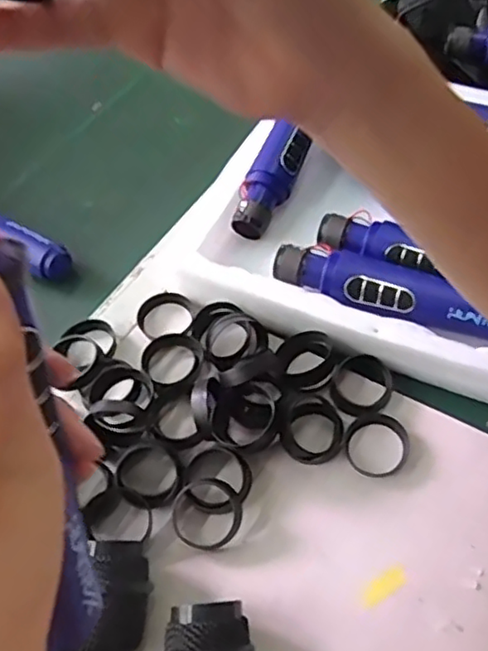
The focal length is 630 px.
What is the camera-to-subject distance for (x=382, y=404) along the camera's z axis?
0.442 m

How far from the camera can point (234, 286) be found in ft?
1.550

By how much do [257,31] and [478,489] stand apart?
0.315m

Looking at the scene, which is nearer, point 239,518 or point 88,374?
point 239,518

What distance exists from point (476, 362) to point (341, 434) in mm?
104

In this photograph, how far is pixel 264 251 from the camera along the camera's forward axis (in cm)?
53.8

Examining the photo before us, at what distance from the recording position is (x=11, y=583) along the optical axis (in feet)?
0.602

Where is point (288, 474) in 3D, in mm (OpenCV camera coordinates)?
(31, 100, 426)

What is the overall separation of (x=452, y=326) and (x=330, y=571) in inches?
7.26

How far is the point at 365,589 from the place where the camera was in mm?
378

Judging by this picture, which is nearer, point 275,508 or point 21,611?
point 21,611

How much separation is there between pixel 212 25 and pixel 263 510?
0.294m

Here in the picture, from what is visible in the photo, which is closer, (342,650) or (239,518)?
(342,650)

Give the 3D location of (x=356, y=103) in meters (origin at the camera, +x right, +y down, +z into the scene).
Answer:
(0.044, -0.086, 0.243)

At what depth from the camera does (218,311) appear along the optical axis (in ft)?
1.632

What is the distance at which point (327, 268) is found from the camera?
0.468m

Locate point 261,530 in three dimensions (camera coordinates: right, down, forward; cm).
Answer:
(1.2, 13.1, 40.6)

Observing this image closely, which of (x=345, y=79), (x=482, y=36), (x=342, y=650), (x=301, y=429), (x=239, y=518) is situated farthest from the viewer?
(x=482, y=36)

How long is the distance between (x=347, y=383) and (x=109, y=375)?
0.169m

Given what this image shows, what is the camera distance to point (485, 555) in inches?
14.87

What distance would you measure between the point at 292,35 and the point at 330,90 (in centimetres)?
2.9

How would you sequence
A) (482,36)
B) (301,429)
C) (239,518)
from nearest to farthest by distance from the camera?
(239,518)
(301,429)
(482,36)

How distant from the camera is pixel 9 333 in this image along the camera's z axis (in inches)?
7.10
